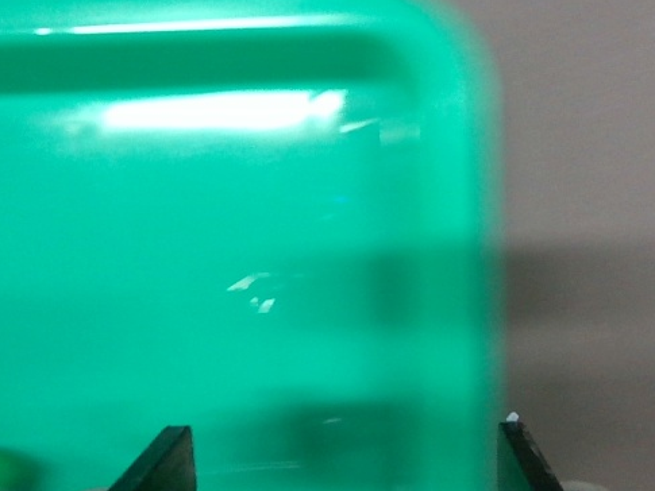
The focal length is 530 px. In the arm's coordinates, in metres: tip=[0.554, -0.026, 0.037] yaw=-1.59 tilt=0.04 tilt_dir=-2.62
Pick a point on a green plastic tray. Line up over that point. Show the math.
Green plastic tray: at (215, 203)
Spot straight below the gripper: (352, 409)
Offset right in the picture ≈ -0.049 m
Offset up in the picture ≈ 0.081 m
Picture right, in the arm's axes = (cos(yaw), sin(yaw)) = (cos(-1.59), sin(-1.59)) = (-0.019, -1.000)
Picture up, in the arm's axes = (-sin(yaw), cos(yaw)) = (1.000, -0.019)
Move = offset right × picture right + offset up × picture up = -0.049 × (-0.019, -1.000) + 0.081 × (1.000, -0.019) = (0.082, 0.047) m
Goal = tip + move = (0.554, -0.026) + (0.082, 0.047) = (0.636, 0.021) m
Distance to move = √(0.082² + 0.047²) = 0.095 m
Lined up before the move (within 0.02 m)? 0.095 ≥ 0.02, so no
